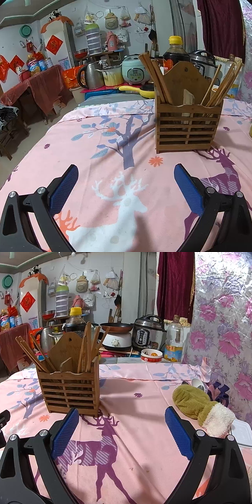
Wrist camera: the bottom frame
[request] Who is nearer to the camera, the spoon at (197, 382) or the green mitten at (197, 403)?
[reply] The green mitten.
[request] Who is nearer to the camera, the point at (149, 306) or the point at (138, 348)?
[reply] The point at (138, 348).
[request] Who is nearer to the camera, the point at (192, 372) or the point at (143, 380)?
[reply] The point at (143, 380).
[request] Who is nearer to the camera, the point at (100, 424) or the point at (167, 470)?
[reply] The point at (167, 470).
[request] Where along the depth axis is the point at (143, 370), counting from the camera in cm?
[reply] 52.6 cm.
[request] So how far is the green mitten at (197, 403) from the spoon at (197, 382) in cm?
[reply] 18.4 cm.
